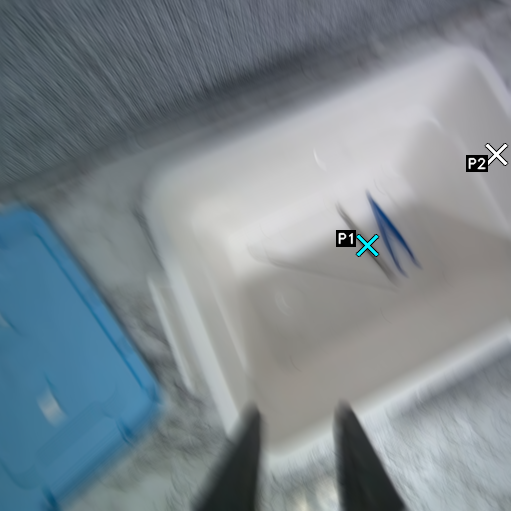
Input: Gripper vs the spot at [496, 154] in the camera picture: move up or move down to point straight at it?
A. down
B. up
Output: B.
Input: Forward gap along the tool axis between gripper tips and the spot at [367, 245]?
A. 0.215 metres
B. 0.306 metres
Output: B.
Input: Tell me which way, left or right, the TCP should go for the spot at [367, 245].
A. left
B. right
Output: B.
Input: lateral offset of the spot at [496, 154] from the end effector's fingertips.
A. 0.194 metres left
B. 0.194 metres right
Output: B.
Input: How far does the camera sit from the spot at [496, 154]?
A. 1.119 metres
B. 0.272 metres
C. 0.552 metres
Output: B.
